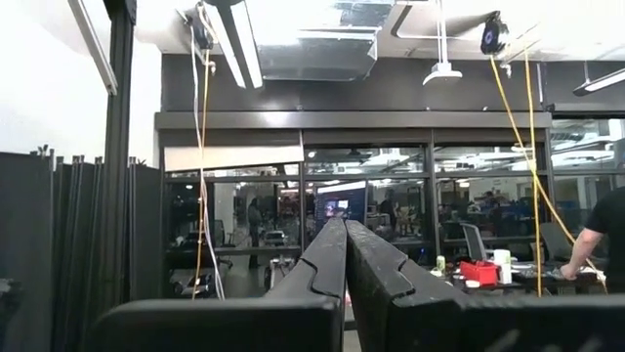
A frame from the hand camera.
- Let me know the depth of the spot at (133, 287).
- About 95.9 in
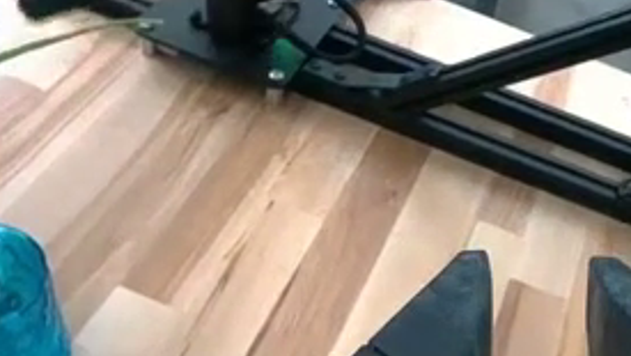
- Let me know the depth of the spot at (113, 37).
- About 24.6 in
